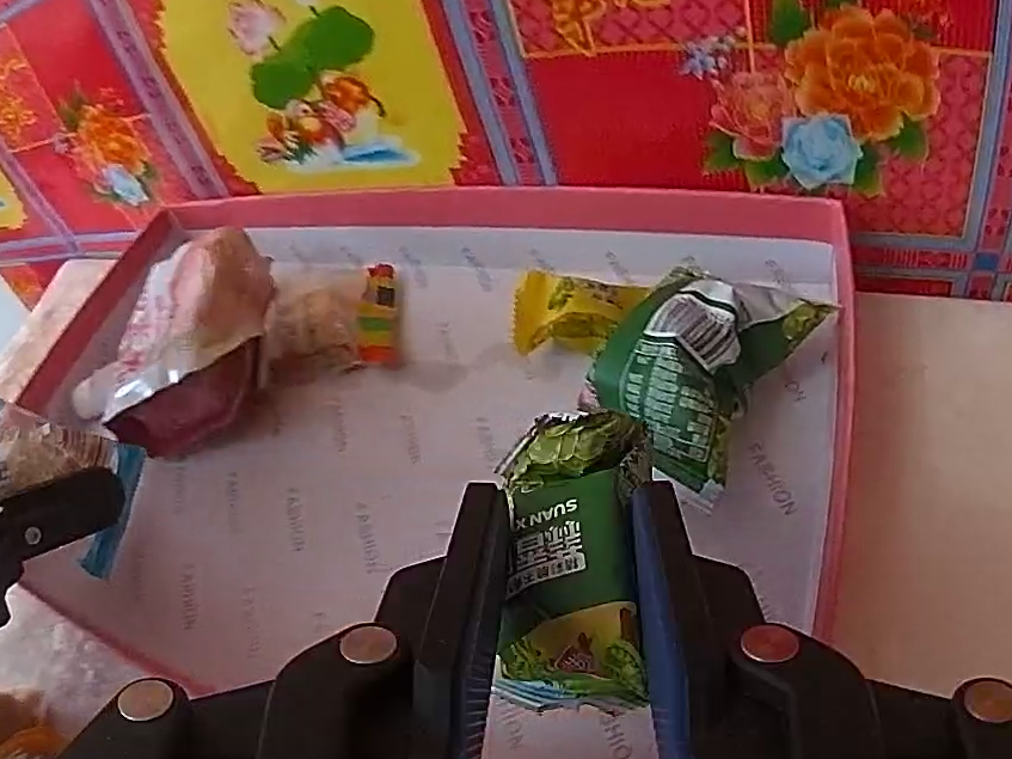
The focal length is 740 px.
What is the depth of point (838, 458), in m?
0.152
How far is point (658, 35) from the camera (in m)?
0.183
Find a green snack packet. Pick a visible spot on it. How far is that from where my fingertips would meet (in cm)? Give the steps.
Where the fingertips would meet: at (580, 515), depth ~ 12.9 cm
Green snack packet: at (688, 350), depth ~ 16.8 cm
Ahead = object depth - fingertip depth = 16.8 - 12.9 = 3.9 cm
Right of the fingertips ~ 2.5 cm
Down from the fingertips ~ -2.8 cm
Total distance = sqrt(ahead**2 + right**2 + down**2) = sqrt(3.9**2 + 2.5**2 + (-2.8)**2) = 5.4 cm
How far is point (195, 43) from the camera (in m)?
0.221
